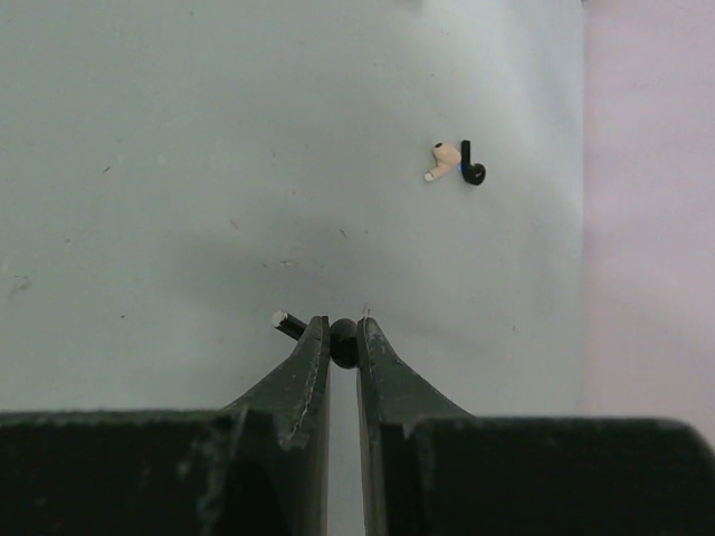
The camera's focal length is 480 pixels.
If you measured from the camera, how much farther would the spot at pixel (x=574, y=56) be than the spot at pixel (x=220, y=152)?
I'd say 50.0 cm.
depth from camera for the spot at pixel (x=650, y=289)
Roughly 57.9 cm from the viewpoint.
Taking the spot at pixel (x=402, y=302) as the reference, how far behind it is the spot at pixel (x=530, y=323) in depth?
The spot at pixel (x=530, y=323) is farther by 18.6 cm.
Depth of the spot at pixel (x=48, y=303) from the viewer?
The depth is 11.8 cm.
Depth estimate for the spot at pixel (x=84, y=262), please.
Depth: 12.6 cm.
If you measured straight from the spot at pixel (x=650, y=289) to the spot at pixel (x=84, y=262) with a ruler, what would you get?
The distance is about 62.1 cm.
